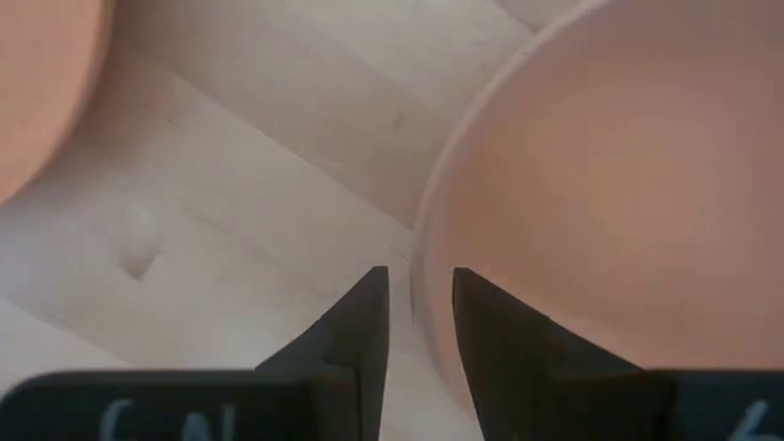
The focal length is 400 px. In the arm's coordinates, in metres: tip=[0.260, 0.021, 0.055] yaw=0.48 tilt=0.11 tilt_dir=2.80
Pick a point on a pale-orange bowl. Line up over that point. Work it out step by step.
Pale-orange bowl: at (613, 184)
Spot straight below the gripper: (427, 228)
Error right in the image ≈ 0.069 m
Error up in the image ≈ 0.020 m
Image right, in the arm's axes = (cos(yaw), sin(yaw)) = (cos(0.48), sin(0.48)) = (0.887, 0.462)
Image up, in the arm's axes = (-sin(yaw), cos(yaw)) = (-0.462, 0.887)
Move = error right × image right + error up × image up = 0.069 × (0.887, 0.462) + 0.020 × (-0.462, 0.887) = (0.052, 0.050) m
Goal = tip + move = (0.260, 0.021) + (0.052, 0.050) = (0.312, 0.071) m
Length of the move = √(0.052² + 0.050²) = 0.072 m
Lined up before moving (within 0.02 m)? 0.072 ≥ 0.02, so no
